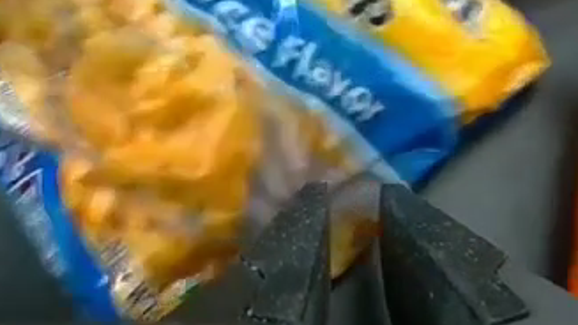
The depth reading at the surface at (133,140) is 0.09 m.
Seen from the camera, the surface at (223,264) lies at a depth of 0.10 m.
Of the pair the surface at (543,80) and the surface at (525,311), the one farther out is the surface at (543,80).
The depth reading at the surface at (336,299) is 0.11 m.
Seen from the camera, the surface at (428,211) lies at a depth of 0.09 m.
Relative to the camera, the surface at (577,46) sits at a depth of 0.15 m.
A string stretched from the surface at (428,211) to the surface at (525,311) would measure 0.03 m.
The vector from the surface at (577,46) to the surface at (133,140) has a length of 0.12 m.
